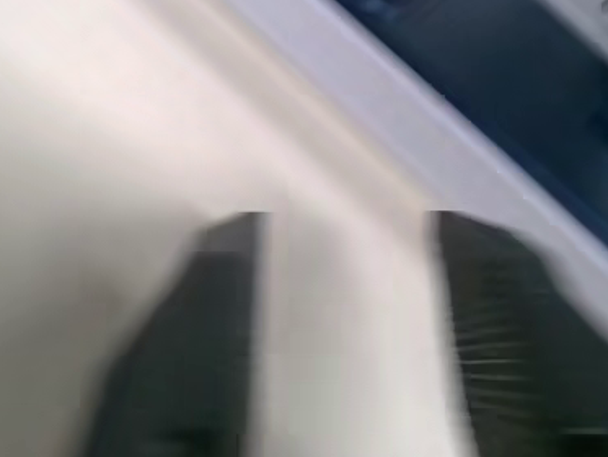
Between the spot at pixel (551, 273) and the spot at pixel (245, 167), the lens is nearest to the spot at pixel (551, 273).
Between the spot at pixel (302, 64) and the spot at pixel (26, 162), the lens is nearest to the spot at pixel (26, 162).
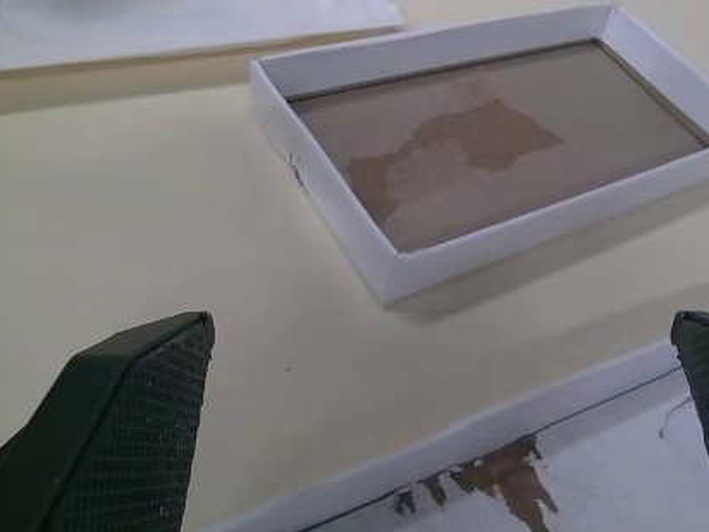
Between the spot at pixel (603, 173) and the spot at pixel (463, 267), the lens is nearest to the spot at pixel (463, 267).
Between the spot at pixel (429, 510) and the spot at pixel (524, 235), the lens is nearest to the spot at pixel (429, 510).
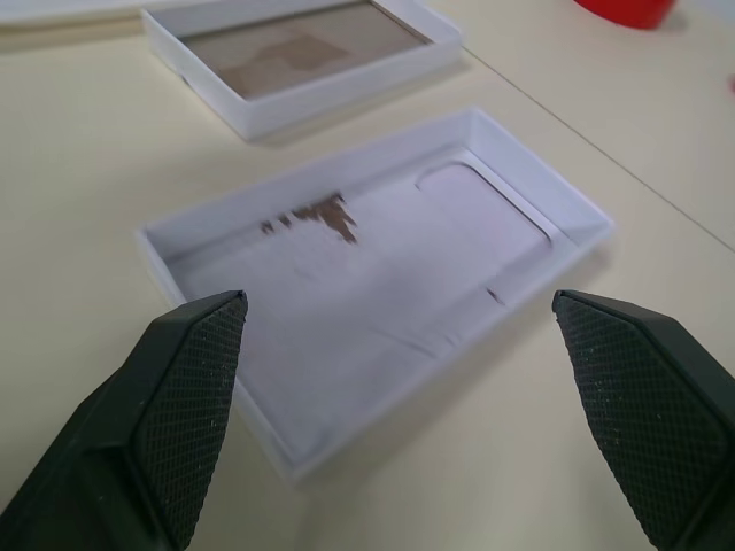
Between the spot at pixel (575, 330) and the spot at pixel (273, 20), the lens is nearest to the spot at pixel (575, 330).
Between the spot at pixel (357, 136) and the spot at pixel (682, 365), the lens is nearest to the spot at pixel (682, 365).
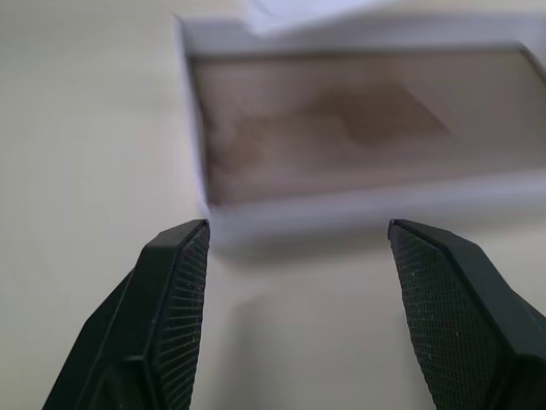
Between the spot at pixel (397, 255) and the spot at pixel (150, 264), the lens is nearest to the spot at pixel (150, 264).
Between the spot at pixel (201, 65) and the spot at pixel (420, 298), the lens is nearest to the spot at pixel (420, 298).
